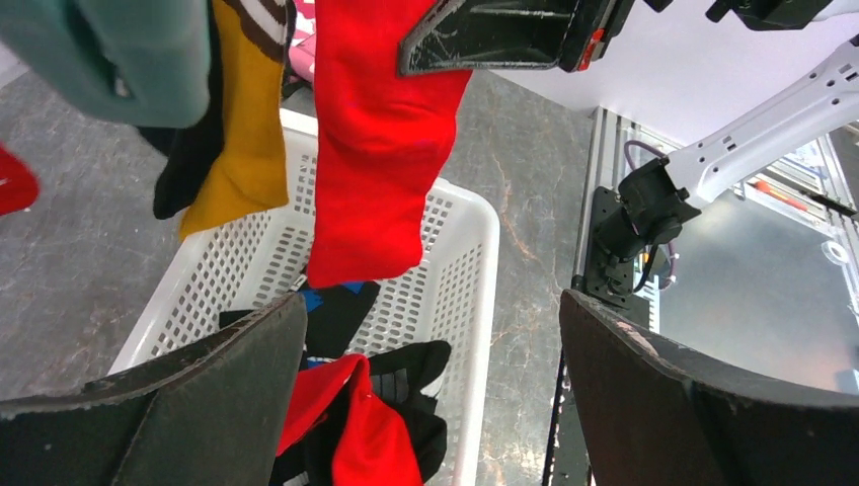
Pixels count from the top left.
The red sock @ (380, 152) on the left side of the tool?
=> yes
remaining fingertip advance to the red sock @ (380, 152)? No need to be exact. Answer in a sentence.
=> The forward offset of the red sock @ (380, 152) from the gripper's fingertips along the gripper's axis is 0.08 meters.
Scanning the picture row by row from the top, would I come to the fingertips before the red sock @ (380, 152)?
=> No.
